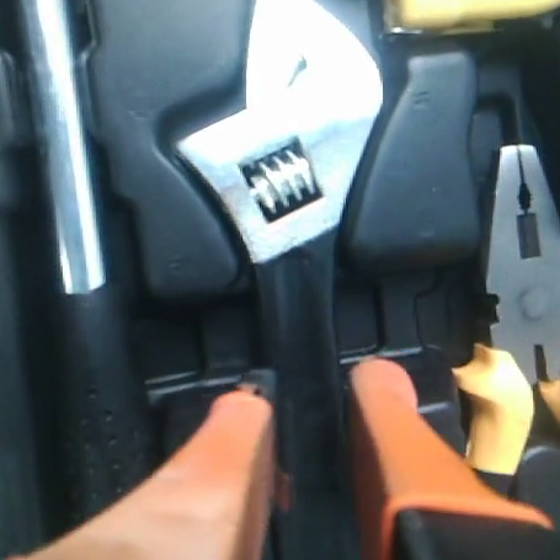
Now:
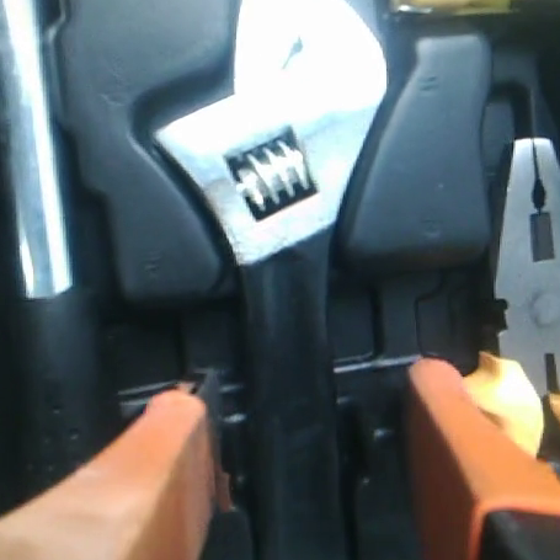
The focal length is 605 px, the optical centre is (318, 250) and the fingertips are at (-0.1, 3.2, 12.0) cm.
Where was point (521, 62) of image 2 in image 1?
[506, 76]
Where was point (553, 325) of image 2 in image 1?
[541, 318]
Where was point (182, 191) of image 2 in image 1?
[202, 196]
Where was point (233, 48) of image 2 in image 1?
[244, 67]
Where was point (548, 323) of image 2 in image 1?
[536, 316]
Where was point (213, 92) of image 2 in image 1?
[227, 107]
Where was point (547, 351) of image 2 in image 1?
[536, 342]
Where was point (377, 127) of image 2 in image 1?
[374, 137]
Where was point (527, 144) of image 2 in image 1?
[512, 151]
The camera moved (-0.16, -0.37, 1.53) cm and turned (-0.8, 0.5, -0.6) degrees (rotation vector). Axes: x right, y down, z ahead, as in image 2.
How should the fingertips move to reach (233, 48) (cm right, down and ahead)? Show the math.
In image 1: (244, 67)
Lens distortion: small
Corrected for the turn = (244, 67) rotated by (0.8, -0.5, 0.6) degrees = (240, 57)
Disparity in y = 57 - 48 = 9 px, too small to triangulate
Estimated depth ≈ 11.3 cm
Right of the camera = (x - centre x) × depth / focal length = (233 - 318) × 11.3 / 605 = -1.6 cm
Down from the camera = (y - centre y) × depth / focal length = (48 - 250) × 11.3 / 605 = -3.8 cm
Offset = (right, down, depth) - fingertips = (-1.6, -3.8, 11.3) - (-0.1, 3.2, 12.0) = (-1.5, -7.0, -0.7) cm
Between the fingers? no
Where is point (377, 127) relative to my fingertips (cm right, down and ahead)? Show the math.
In image 1: (374, 137)
Lens distortion: small
Corrected for the turn = (374, 137) rotated by (0.8, -0.5, 0.6) degrees = (370, 129)
Disparity in x = 370 - 377 = -7 px, too small to triangulate
Estimated depth ≈ 11.7 cm
Right of the camera = (x - centre x) × depth / focal length = (377 - 318) × 11.7 / 605 = 1.1 cm
Down from the camera = (y - centre y) × depth / focal length = (127 - 250) × 11.7 / 605 = -2.4 cm
Offset = (right, down, depth) - fingertips = (1.1, -2.4, 11.7) - (-0.1, 3.2, 12.0) = (1.2, -5.6, -0.3) cm
Between the fingers? no
